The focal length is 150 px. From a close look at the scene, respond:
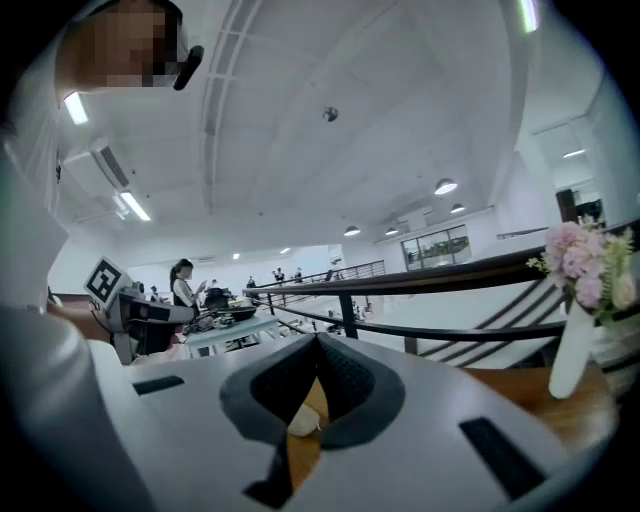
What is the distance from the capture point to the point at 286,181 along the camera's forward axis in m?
3.320

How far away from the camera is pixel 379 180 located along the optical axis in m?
3.706

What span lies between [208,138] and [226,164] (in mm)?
739

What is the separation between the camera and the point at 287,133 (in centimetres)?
209.2

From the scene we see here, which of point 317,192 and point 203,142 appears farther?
point 317,192

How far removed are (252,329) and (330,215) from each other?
14.754 feet

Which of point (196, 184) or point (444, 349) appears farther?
point (196, 184)

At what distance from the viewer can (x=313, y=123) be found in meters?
2.002

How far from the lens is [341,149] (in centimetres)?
265.4

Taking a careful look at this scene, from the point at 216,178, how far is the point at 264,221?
169.4 centimetres

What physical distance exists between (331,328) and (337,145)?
5.117 meters

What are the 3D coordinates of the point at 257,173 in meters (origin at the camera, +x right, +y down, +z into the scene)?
(-1.293, -1.804, 2.821)

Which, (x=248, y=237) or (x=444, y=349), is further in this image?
(x=248, y=237)

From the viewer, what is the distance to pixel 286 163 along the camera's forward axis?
277.0 cm

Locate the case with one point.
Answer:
(303,421)

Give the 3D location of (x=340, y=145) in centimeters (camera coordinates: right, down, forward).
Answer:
(42.4, -222.2, 254.4)

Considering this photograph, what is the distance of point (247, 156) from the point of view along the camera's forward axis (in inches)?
91.60

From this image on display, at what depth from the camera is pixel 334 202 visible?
4541mm
